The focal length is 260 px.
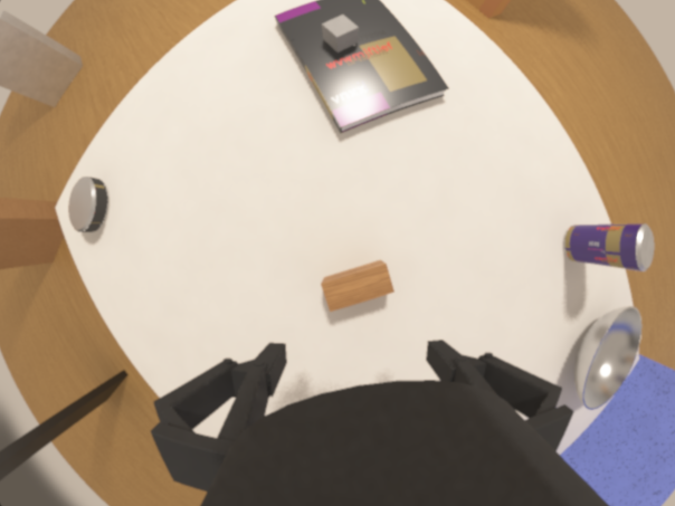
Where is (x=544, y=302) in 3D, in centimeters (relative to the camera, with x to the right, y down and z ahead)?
(28.6, 6.8, 28.1)

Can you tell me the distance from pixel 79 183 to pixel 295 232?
0.356 m

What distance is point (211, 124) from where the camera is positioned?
0.912ft

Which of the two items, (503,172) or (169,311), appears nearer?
(503,172)

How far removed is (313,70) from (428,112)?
0.470ft

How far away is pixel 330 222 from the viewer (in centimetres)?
28.3

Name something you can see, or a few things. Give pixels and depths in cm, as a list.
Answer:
- cube (340, 32): 21.9 cm
- book (364, 65): 25.0 cm
- can (611, 245): 18.3 cm
- block (357, 285): 24.5 cm
- bowl (607, 355): 27.0 cm

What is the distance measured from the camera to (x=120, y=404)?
3.529ft

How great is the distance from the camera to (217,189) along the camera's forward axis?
0.930ft

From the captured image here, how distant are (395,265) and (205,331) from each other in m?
0.247

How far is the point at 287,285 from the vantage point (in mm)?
289

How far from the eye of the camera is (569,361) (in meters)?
0.286

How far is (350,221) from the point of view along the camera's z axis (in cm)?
28.2

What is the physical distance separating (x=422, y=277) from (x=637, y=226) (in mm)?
272

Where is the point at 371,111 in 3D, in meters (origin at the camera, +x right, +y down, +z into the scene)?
(0.036, -0.153, 0.254)

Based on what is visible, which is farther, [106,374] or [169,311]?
[106,374]

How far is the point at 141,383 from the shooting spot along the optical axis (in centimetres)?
105.1
